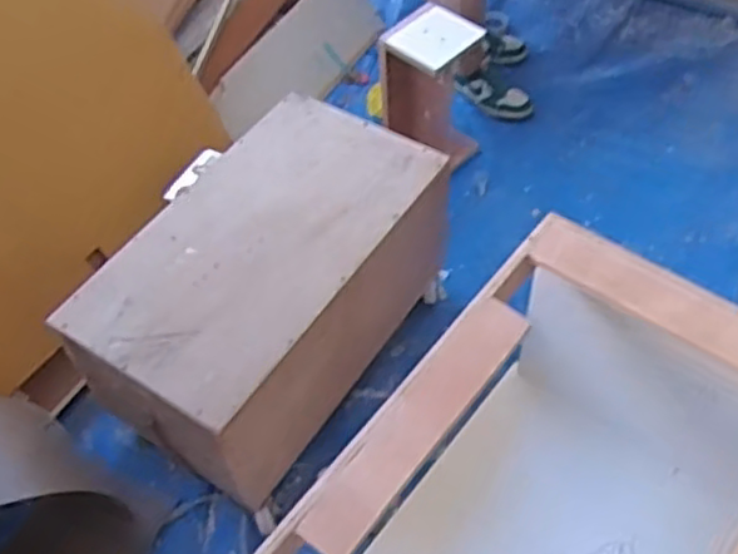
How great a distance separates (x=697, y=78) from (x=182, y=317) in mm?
1557

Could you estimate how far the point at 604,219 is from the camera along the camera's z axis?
1926 millimetres

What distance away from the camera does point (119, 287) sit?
4.685ft

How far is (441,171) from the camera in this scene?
1.568 metres

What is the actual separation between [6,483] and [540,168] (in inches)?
53.62

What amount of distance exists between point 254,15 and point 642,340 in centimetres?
128.4

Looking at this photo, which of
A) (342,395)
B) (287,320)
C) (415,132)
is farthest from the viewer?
(415,132)

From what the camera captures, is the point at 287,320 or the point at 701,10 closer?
the point at 287,320

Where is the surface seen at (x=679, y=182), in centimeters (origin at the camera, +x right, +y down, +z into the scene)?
(76.2, -23.2, 201.5)

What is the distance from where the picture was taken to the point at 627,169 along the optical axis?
2.044 meters

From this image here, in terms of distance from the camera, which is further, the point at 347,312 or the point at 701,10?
the point at 701,10

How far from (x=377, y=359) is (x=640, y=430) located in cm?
53.6

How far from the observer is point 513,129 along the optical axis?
2.099 metres

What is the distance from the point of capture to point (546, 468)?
1.536 meters

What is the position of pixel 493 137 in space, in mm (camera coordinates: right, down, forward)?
(312, -351, 2077)

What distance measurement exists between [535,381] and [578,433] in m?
0.123

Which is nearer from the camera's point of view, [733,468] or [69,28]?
[733,468]

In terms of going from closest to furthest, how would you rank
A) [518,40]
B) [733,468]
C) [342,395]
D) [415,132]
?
[733,468], [342,395], [415,132], [518,40]

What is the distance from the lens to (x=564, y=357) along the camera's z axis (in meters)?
1.530

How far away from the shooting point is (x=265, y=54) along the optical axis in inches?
84.50

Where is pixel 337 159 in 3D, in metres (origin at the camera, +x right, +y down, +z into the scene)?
(-0.059, -0.221, 1.568)

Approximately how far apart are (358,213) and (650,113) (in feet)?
3.406

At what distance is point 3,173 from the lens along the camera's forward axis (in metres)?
1.547
